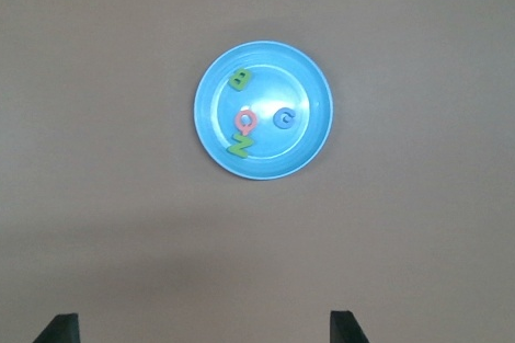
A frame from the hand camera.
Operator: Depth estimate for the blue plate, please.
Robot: Around 626 mm.
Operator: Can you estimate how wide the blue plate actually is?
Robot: Something like 199 mm.
